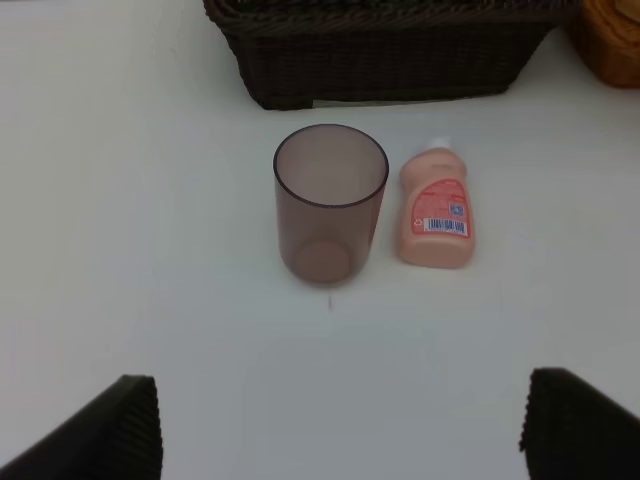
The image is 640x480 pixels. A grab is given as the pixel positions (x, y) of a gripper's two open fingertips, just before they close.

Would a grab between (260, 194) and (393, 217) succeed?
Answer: Yes

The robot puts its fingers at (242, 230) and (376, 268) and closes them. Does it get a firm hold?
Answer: No

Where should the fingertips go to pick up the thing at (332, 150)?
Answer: [[256, 196], [397, 209]]

